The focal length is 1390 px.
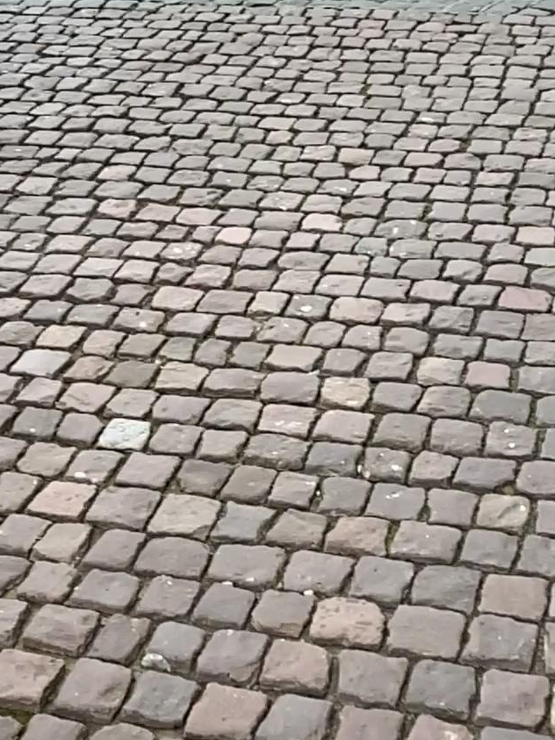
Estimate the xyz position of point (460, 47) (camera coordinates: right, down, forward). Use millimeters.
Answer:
(626, -1103, 4700)

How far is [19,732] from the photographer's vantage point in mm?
2001

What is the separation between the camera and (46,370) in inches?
114

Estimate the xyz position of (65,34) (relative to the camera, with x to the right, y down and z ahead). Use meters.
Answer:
(-0.75, -1.19, 4.97)

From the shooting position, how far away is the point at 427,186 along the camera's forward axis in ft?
12.0

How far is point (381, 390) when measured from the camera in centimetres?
277

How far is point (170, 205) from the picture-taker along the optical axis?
11.9 ft

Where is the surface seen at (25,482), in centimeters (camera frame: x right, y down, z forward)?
(-46, 20, 255)

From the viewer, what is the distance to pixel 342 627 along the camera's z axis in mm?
2165

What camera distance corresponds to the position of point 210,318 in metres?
3.07

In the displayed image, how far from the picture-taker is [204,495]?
8.17 feet

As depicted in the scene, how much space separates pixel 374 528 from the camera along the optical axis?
2381mm
